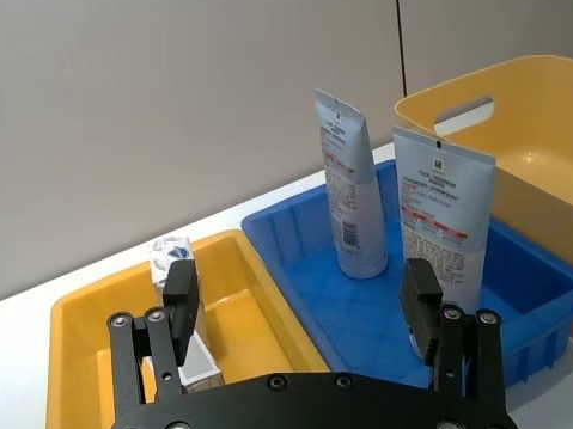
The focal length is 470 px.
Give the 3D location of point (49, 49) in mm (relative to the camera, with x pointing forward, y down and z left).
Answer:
(430, -152, 218)

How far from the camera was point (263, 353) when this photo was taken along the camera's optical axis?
0.406 m

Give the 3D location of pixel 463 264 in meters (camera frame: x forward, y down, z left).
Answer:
(0.297, 0.032, -0.112)

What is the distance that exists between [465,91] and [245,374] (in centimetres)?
37.5

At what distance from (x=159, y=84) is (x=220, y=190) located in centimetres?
15.3

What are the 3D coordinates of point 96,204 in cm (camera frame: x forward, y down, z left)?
(51.7, -1.1, 21.0)

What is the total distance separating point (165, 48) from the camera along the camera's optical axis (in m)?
0.480

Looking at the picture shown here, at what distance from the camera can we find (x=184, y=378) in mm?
262

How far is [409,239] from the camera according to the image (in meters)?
0.329

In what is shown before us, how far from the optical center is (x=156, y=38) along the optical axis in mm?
472

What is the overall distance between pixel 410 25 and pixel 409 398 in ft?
1.941

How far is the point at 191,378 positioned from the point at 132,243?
33.8 centimetres

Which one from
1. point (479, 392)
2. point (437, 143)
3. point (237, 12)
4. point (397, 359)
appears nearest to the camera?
point (479, 392)

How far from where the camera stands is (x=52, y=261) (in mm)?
523

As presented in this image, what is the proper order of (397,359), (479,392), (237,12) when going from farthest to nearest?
(237,12) > (397,359) > (479,392)

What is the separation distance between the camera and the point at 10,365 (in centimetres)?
45.3

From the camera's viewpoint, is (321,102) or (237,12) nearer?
(321,102)

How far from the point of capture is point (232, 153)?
1.881ft

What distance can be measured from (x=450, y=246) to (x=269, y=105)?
33.6 cm

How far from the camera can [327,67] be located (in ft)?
1.919

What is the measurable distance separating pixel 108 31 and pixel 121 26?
0.044 feet

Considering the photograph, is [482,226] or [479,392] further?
[482,226]
